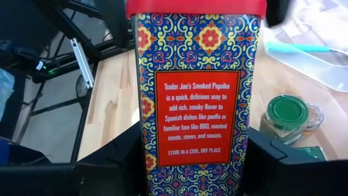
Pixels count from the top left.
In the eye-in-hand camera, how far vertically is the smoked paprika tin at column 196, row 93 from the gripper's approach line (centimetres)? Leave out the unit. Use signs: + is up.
3
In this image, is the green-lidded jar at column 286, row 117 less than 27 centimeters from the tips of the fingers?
yes
